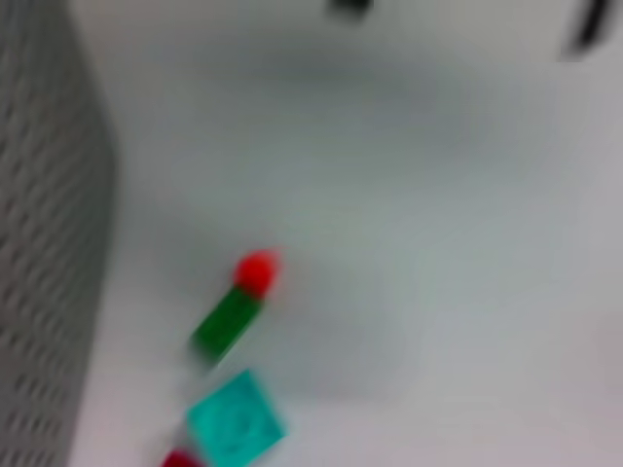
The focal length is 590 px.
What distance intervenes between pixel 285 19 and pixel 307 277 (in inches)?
5.31

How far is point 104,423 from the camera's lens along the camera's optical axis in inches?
9.60

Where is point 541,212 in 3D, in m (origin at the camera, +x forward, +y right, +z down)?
(0.286, 0.113, -0.012)

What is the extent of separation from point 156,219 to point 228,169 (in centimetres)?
4.1

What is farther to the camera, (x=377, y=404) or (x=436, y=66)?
(x=436, y=66)

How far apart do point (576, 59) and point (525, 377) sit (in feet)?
0.547

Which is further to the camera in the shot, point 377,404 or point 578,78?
point 578,78

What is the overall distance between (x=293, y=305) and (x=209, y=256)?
0.143 feet

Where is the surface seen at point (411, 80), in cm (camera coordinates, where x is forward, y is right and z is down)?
(30.1, 5.3, -8.0)

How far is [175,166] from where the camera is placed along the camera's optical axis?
27.9cm

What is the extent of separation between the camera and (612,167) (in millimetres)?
295

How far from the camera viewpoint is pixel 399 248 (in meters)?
0.276

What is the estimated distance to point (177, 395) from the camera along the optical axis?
0.249m

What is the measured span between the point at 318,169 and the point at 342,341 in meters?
0.082

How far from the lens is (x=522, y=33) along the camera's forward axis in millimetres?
312

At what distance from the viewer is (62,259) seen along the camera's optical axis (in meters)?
0.194

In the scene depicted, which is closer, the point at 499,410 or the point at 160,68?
the point at 499,410

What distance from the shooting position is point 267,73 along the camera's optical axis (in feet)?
0.970

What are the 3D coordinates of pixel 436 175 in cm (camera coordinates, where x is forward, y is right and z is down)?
(28.8, 6.4, -3.0)

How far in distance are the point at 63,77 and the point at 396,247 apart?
0.516ft

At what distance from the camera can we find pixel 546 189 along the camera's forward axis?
0.290 metres
